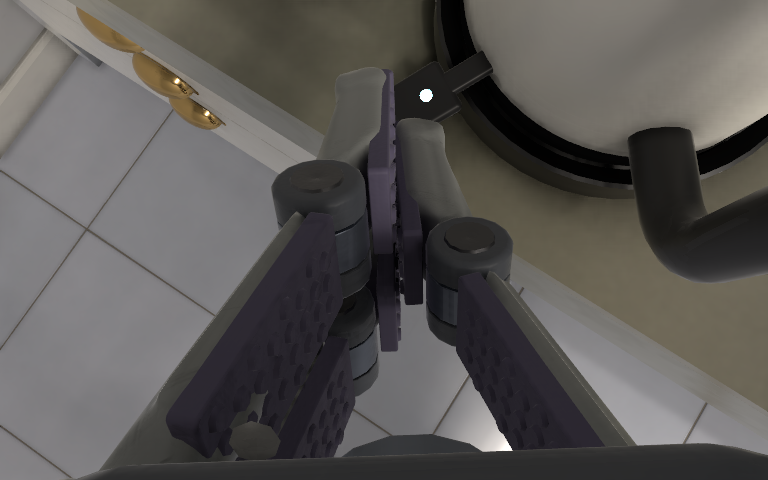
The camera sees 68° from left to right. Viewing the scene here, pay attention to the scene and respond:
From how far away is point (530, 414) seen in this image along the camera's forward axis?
0.075 meters

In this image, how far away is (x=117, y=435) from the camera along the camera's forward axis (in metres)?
1.097

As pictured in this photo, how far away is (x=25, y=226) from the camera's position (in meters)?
1.162

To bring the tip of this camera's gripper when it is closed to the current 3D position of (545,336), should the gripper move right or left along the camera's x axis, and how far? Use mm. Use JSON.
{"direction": "right", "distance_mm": 21}

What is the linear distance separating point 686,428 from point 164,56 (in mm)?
1112

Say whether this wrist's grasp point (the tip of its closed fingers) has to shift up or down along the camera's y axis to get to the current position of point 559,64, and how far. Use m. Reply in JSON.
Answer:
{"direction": "up", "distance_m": 0.052}

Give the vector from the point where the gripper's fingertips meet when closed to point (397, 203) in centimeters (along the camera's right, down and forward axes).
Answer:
(0.0, 0.6, -2.1)

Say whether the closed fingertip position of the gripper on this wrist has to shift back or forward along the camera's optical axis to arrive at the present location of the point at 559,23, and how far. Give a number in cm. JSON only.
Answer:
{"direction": "forward", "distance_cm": 6.1}

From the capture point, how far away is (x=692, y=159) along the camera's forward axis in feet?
0.700

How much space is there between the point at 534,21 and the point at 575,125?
0.167ft

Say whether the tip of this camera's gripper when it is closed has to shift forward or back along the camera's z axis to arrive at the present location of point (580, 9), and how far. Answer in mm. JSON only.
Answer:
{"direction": "forward", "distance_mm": 49}

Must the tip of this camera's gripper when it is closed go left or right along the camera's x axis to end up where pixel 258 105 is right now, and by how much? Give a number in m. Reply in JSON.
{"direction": "left", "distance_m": 0.073}

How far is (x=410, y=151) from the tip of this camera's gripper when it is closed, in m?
0.011

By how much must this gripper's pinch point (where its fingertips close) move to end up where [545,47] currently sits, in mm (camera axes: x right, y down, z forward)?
(57, -57, 75)

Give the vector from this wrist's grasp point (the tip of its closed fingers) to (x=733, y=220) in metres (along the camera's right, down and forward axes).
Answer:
(0.093, 0.008, 0.023)

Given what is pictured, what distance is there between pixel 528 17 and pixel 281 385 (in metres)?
0.177

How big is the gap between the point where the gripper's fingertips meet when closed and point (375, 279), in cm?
2.6

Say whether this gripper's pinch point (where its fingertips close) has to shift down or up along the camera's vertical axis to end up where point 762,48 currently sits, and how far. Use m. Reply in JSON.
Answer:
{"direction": "up", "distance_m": 0.043}

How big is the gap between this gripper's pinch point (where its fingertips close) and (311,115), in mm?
169

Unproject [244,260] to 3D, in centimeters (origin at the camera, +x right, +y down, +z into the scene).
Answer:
(-28.0, 4.1, 113.9)
